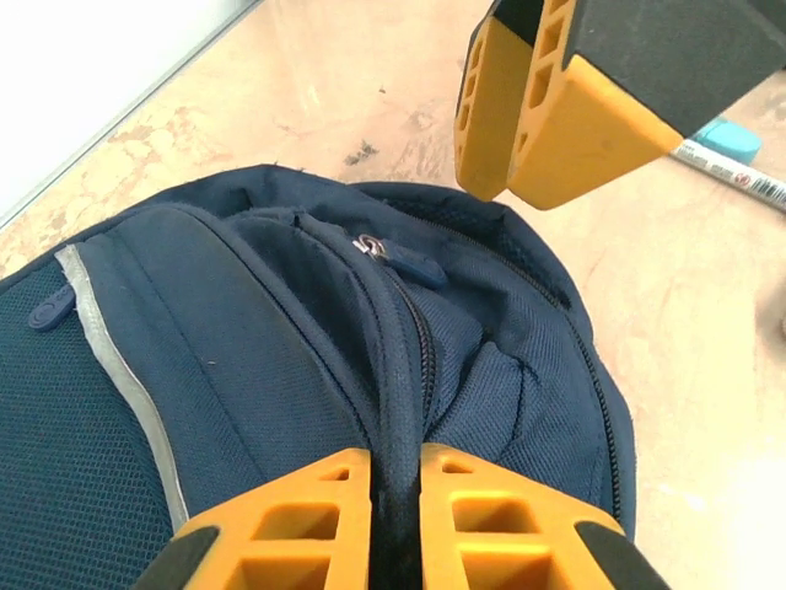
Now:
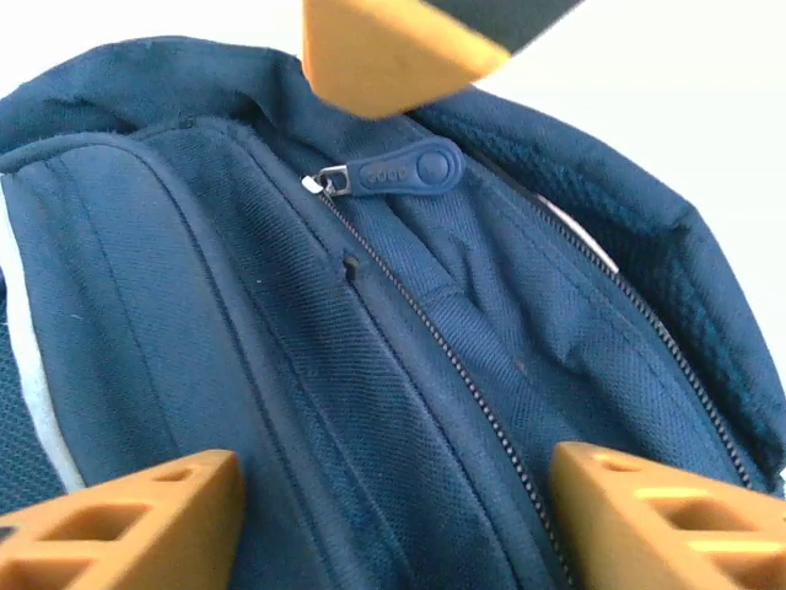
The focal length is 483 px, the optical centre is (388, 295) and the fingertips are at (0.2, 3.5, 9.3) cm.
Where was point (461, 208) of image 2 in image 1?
[458, 310]
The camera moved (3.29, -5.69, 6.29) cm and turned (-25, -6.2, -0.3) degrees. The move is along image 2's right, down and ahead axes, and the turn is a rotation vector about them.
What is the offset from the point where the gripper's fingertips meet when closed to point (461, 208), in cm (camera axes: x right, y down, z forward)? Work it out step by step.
Same point in image 1: (458, 310)
Lens distortion: small
Without the rotation = (458, 310) rotated by (25, 6.2, 0.3) degrees = (523, 86)
Parallax in y = 86 - 208 = -122 px
Pixels from centre = 86 - 295 = -209 px
Depth = (focal length × move down - pixels from centre × move ahead) / parallax = (483 × (-5.69) - (-209) × 6.29) / (-122) = (-2748.27 - (-1314.61)) / (-122) = -1433.66 / (-122) = 11.8 cm
Right of the camera = (x - centre x) × depth / focal length = (461 - 388) × 11.8 / 483 = 1.8 cm
Down from the camera = (y - centre y) × depth / focal length = (208 - 295) × 11.8 / 483 = -2.1 cm
Offset = (right, down, depth) - fingertips = (1.8, -2.1, 11.8) - (0.2, 3.5, 9.3) = (1.6, -5.6, 2.5) cm
If I closed now, would that point be between the fingertips? no
